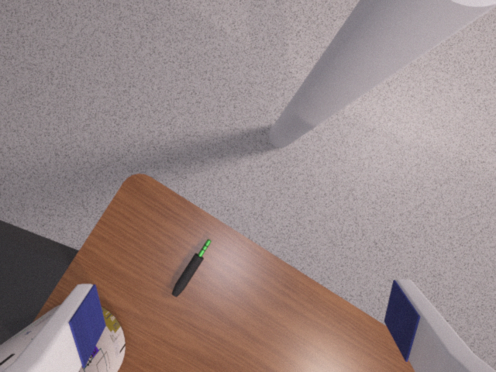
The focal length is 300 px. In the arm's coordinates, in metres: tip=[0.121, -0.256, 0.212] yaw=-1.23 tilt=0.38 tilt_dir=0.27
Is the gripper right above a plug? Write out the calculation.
Plug: at (190, 270)
Where the gripper would land: (239, 239)
Error right in the image ≈ -0.036 m
Error up in the image ≈ -0.020 m
Image right, in the arm's axes = (cos(yaw), sin(yaw)) = (cos(-1.23), sin(-1.23)) = (0.334, -0.942)
Image up, in the arm's axes = (-sin(yaw), cos(yaw)) = (0.942, 0.334)
Move = error right × image right + error up × image up = -0.036 × (0.334, -0.942) + (-0.020) × (0.942, 0.334) = (-0.031, 0.027) m
Goal = tip + move = (0.121, -0.256) + (-0.031, 0.027) = (0.090, -0.229) m
Distance to move = √((-0.031)² + 0.027²) = 0.041 m
Lined up (within 0.02 m)? 0.041 ≥ 0.02, so no
